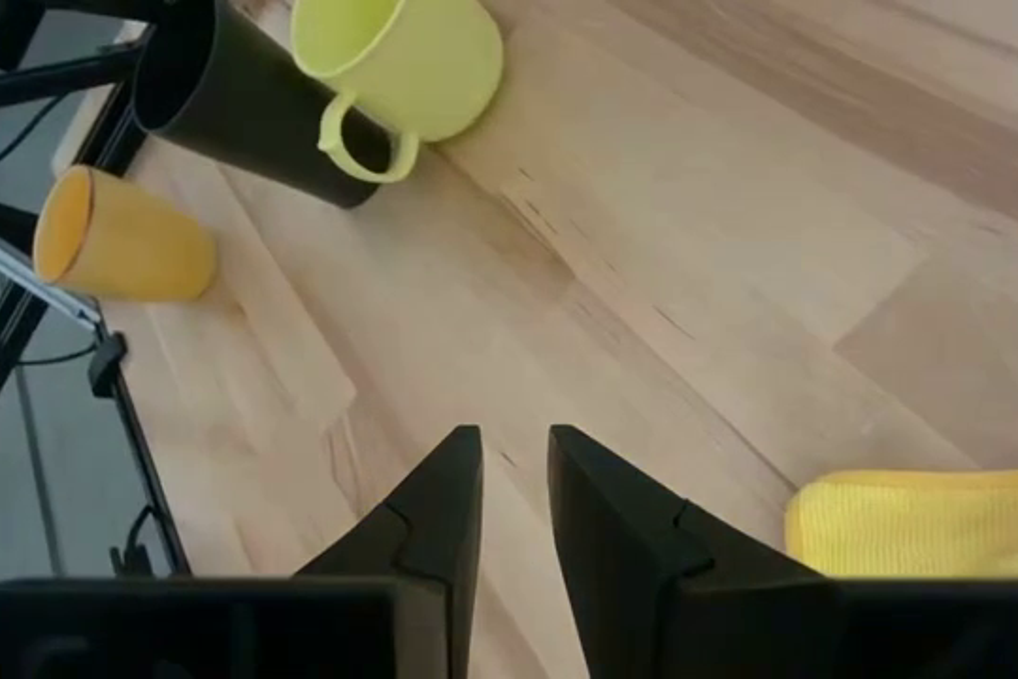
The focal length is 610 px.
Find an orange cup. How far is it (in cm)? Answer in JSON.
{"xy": [121, 234], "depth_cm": 41.8}
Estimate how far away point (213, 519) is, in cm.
43.1
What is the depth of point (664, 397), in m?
0.266
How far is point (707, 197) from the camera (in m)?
0.272
